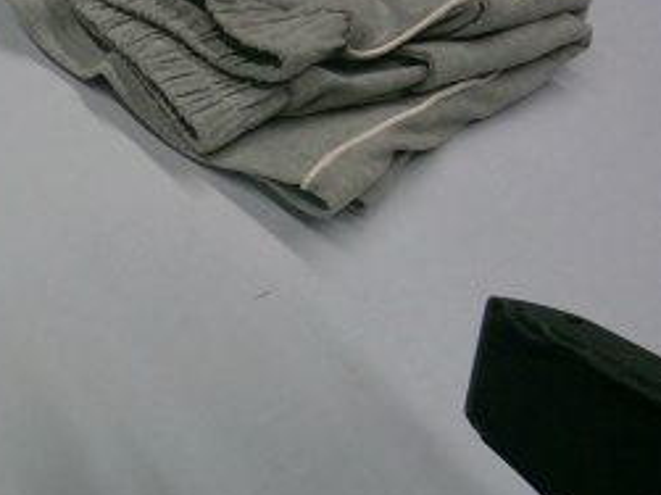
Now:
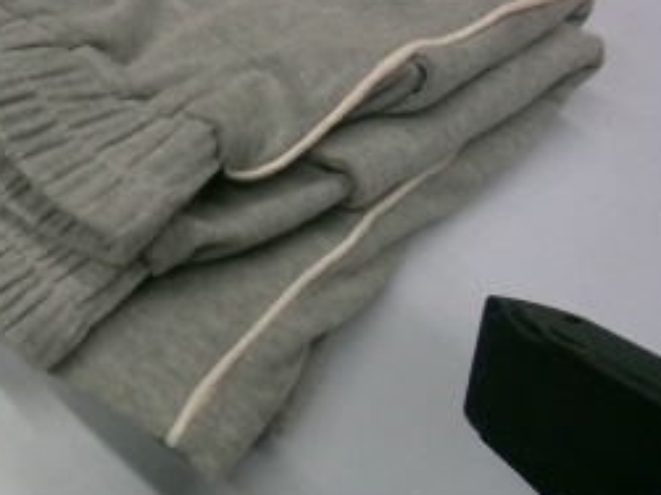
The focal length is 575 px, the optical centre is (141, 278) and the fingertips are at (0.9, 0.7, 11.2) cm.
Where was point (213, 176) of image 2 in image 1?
[341, 47]
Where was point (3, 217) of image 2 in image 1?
[189, 57]
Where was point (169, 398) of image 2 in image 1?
[301, 166]
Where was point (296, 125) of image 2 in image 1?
[397, 27]
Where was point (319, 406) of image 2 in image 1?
[392, 204]
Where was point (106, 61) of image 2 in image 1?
out of view
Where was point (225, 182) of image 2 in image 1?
[343, 58]
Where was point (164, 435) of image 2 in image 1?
[299, 181]
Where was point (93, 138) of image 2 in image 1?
[260, 16]
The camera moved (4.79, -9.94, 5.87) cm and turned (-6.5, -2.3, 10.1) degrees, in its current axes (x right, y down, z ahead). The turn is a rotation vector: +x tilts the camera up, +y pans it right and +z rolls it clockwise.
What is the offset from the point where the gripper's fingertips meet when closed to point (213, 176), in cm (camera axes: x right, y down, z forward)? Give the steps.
In image 1: (341, 47)
Lens distortion: small
Without the rotation = (341, 47) rotated by (6.5, 2.3, -10.1) degrees = (327, -73)
Shift in y = -73 - 176 = -249 px
Pixels from centre = -73 - 278 = -351 px
Depth = (focal length * move down - pixels from centre * move ahead) / shift = (575 * (-9.94) - (-351) * 5.87) / (-249) = (-5715.5 - (-2060.37)) / (-249) = -3655.13 / (-249) = 14.7 cm
Right of the camera = (x - centre x) * depth / focal length = (213 - 141) * 14.7 / 575 = 1.8 cm
Down from the camera = (y - centre y) * depth / focal length = (176 - 278) * 14.7 / 575 = -2.6 cm
Offset = (right, down, depth) - fingertips = (1.8, -2.6, 14.7) - (0.9, 0.7, 11.2) = (0.9, -3.3, 3.5) cm
Would closing now pinch that exact spot? no
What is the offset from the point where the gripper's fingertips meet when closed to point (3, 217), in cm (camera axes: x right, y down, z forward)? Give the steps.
In image 1: (189, 57)
Lens distortion: small
Without the rotation = (189, 57) rotated by (6.5, 2.3, -10.1) degrees = (168, -30)
Shift in y = -30 - 217 = -247 px
Pixels from centre = -30 - 278 = -308 px
Depth = (focal length * move down - pixels from centre * move ahead) / shift = (575 * (-9.94) - (-308) * 5.87) / (-247) = (-5715.5 - (-1807.96)) / (-247) = -3907.54 / (-247) = 15.8 cm
Right of the camera = (x - centre x) * depth / focal length = (3 - 141) * 15.8 / 575 = -3.8 cm
Down from the camera = (y - centre y) * depth / focal length = (217 - 278) * 15.8 / 575 = -1.7 cm
Offset = (right, down, depth) - fingertips = (-3.8, -1.7, 15.8) - (0.9, 0.7, 11.2) = (-4.7, -2.4, 4.6) cm
Would closing now pinch that exact spot? no
